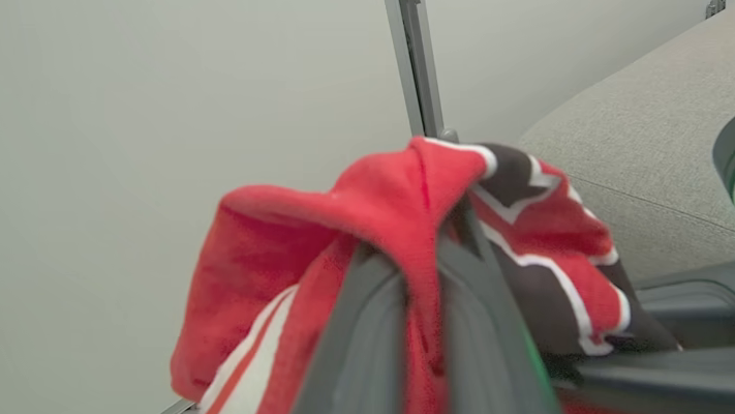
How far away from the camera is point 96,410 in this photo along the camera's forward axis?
688 mm

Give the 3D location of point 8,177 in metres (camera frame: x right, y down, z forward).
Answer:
(-0.357, -0.031, 0.546)

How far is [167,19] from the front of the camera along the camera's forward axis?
571mm

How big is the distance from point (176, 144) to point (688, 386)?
2.013ft

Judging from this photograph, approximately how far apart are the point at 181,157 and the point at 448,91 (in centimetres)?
43.5

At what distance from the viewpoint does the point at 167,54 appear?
0.584 metres

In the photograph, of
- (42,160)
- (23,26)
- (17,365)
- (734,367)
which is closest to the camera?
(734,367)

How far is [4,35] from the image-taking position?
0.501 metres

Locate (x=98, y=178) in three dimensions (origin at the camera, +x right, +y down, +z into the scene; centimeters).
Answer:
(-29.3, -3.3, 59.4)

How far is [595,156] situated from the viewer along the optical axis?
0.499m

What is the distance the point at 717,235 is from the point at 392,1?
20.91 inches

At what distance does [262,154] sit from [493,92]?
44.8cm

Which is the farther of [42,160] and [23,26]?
[42,160]

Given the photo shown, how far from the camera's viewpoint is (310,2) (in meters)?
0.652

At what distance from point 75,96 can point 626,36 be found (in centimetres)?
108.9

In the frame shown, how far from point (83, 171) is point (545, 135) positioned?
20.39 inches

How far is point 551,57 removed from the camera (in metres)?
0.956

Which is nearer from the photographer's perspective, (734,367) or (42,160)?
(734,367)

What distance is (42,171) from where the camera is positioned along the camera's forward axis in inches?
22.10

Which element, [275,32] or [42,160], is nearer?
[42,160]

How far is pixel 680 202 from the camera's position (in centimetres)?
41.6

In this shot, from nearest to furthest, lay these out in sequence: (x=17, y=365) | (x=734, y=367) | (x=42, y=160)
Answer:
(x=734, y=367)
(x=42, y=160)
(x=17, y=365)

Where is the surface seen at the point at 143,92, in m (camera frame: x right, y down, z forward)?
(-0.247, -0.129, 0.585)
